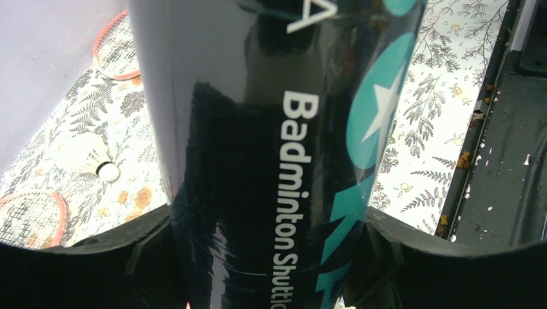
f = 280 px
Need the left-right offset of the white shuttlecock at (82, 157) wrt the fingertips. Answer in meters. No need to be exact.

0.28 metres left to line up with the white shuttlecock at (82, 157).

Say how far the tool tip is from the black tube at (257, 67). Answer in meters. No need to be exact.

approx 0.11 metres

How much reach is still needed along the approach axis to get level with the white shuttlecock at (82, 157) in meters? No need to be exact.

Roughly 0.18 metres.

